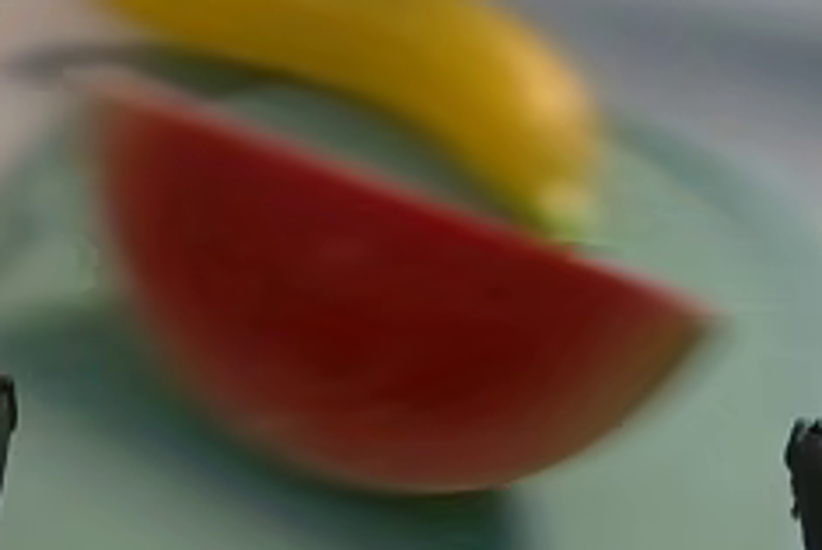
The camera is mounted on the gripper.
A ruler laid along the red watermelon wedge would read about 10.1 centimeters.
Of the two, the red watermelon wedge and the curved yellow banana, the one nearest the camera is the red watermelon wedge.
